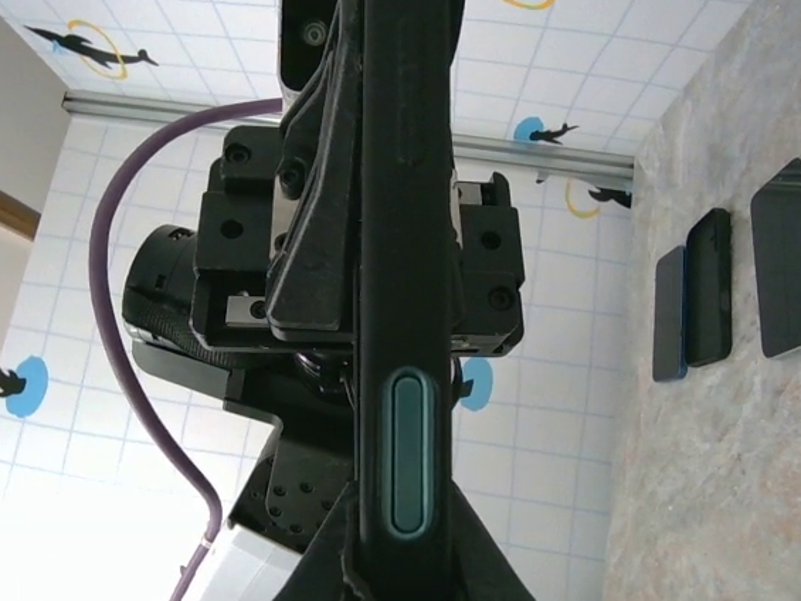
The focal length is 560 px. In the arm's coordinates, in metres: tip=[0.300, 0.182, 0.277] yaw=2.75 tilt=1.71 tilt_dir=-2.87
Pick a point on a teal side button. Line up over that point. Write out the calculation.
Teal side button: pixel (404, 454)
Spot straight below the gripper: right of the picture
Gap right in the picture ≈ 0.001 m
Gap up in the picture ≈ -0.039 m
Picture right, in the arm's axes = (cos(yaw), sin(yaw)) = (cos(2.75), sin(2.75)) = (-0.924, 0.382)
Picture up, in the arm's axes = (-sin(yaw), cos(yaw)) = (-0.382, -0.924)
Move = gap right × picture right + gap up × picture up = 0.001 × (-0.924, 0.382) + (-0.039) × (-0.382, -0.924) = (0.014, 0.036) m
Target = tip + move = (0.300, 0.182) + (0.014, 0.036) = (0.314, 0.218) m
Distance to move = √(0.014² + 0.036²) = 0.039 m
Lined up to begin with (within 0.02 m)? 0.039 ≥ 0.02, so no
